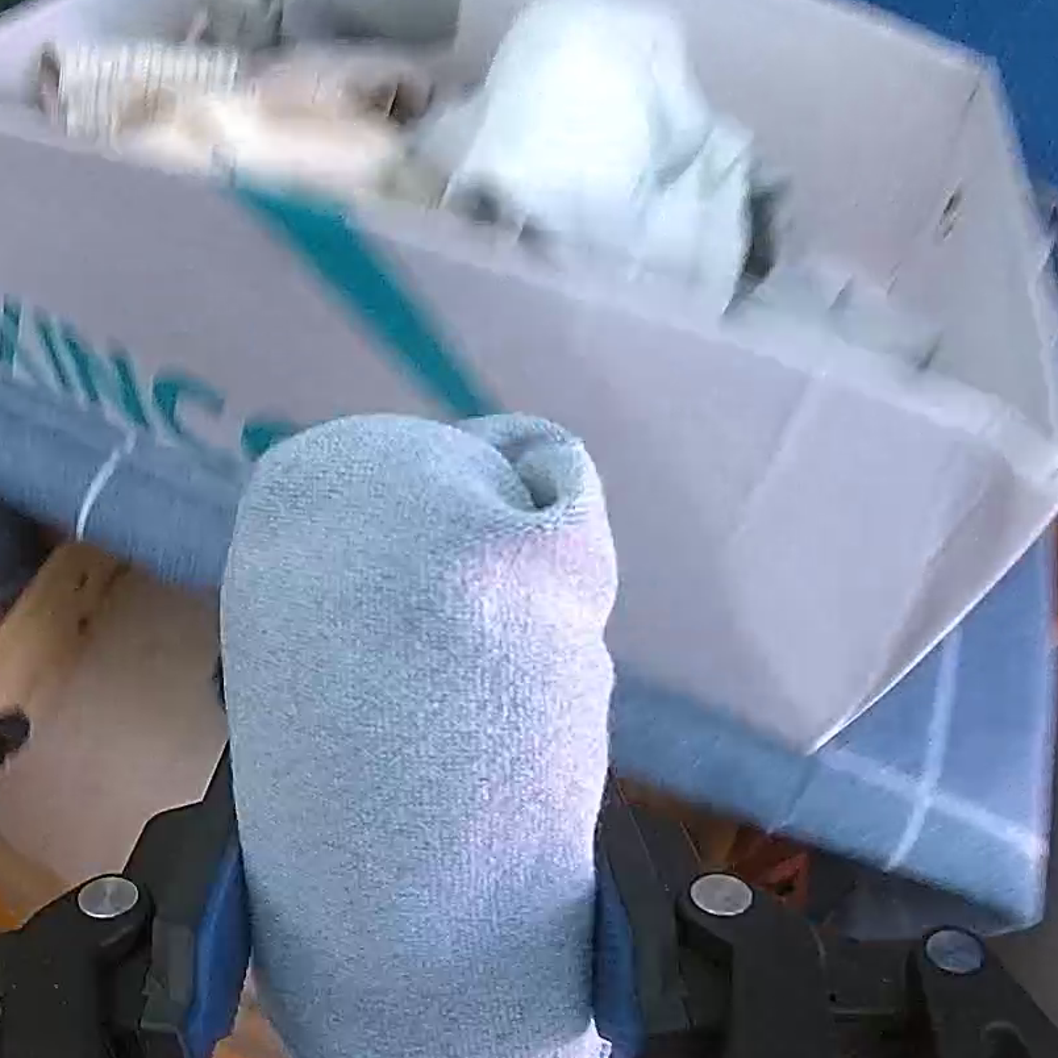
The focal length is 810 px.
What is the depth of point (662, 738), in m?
0.189
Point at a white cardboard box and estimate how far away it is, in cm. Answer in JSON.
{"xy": [815, 504], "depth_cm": 12.2}
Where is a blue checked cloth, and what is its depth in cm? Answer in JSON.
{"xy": [932, 790], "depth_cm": 17.3}
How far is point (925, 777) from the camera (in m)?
0.175
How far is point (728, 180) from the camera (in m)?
0.187
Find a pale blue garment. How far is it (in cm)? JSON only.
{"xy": [420, 575], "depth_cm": 8.0}
